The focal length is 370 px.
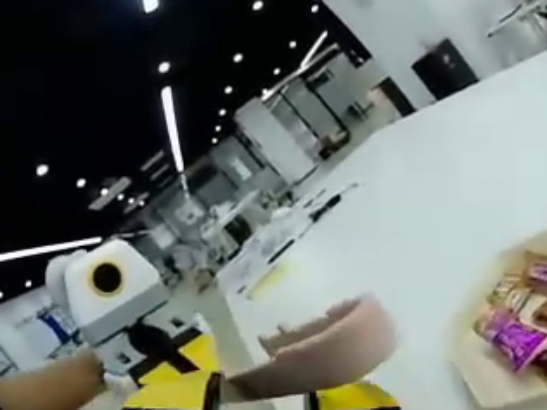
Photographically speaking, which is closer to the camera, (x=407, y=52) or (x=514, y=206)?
(x=514, y=206)

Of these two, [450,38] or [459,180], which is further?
[450,38]

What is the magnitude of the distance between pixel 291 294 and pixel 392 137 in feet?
3.324

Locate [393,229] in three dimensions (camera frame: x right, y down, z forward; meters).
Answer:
(0.247, 0.049, 0.728)

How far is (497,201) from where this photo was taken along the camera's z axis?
0.495m

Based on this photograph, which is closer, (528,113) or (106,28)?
(528,113)

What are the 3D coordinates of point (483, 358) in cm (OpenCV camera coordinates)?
(19.3, 14.0, 27.5)

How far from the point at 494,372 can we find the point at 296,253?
0.843 m

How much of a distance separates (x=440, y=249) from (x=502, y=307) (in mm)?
234

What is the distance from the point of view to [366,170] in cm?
138.6

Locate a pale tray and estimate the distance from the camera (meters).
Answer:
(487,386), 0.241 meters

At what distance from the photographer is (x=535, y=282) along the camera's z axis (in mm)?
284

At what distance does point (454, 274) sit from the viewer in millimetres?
443

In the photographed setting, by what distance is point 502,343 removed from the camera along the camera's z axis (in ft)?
0.817

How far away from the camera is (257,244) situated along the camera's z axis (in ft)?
4.931

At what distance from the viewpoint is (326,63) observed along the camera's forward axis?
5.625 metres

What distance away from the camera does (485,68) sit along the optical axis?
2.350 meters

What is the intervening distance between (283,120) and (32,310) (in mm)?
5008
